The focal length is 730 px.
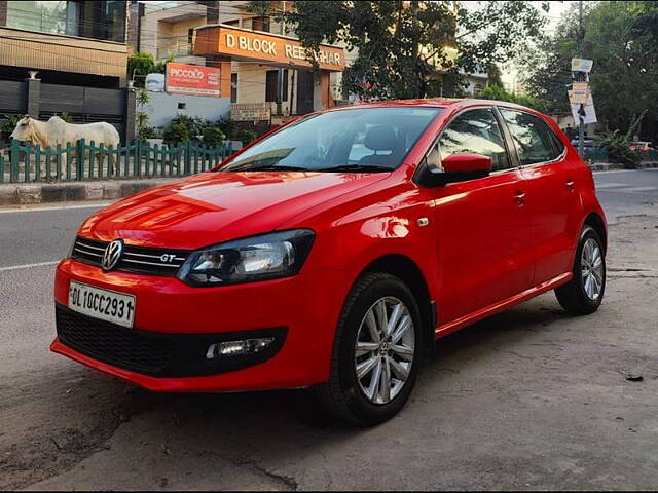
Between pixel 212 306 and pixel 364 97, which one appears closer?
pixel 212 306

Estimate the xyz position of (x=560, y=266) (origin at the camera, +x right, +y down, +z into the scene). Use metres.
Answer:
(1.62, 0.14, 5.08)

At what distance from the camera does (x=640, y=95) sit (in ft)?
125

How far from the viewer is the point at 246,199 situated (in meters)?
3.31

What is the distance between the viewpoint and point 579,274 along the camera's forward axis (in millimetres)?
5344

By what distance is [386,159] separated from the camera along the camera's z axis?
3902 millimetres

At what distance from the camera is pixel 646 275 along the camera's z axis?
24.0ft

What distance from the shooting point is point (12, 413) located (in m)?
3.47

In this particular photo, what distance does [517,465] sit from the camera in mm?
2924

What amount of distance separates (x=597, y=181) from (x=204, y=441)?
842 inches

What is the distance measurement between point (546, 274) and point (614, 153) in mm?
30486

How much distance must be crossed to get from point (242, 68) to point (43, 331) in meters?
40.8

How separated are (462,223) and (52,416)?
228 centimetres

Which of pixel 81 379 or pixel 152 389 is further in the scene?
pixel 81 379

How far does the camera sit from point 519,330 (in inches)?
202

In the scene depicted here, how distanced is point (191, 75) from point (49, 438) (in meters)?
31.4

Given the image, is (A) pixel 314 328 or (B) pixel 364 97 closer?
(A) pixel 314 328

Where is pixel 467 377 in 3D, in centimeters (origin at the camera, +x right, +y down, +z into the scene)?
(77, 73, 407)

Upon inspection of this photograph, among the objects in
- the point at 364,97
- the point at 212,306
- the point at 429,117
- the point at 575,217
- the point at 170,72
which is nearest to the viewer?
the point at 212,306

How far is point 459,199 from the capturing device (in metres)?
3.94

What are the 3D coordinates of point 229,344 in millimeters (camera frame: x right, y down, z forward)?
(-398, 394, 2918)

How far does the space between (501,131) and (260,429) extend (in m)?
2.62

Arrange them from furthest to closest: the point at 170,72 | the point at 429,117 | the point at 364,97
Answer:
the point at 170,72 → the point at 364,97 → the point at 429,117
